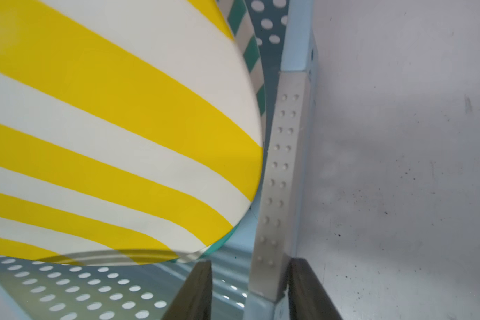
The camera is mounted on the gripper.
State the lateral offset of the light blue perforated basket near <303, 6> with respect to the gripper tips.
Something like 3.2 centimeters to the right.
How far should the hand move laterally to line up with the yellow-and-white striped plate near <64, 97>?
Roughly 6.1 centimeters to the left.
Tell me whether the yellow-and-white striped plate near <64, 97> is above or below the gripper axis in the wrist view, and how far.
5.9 centimeters up.
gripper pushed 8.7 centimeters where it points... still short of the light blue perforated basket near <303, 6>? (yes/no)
No.
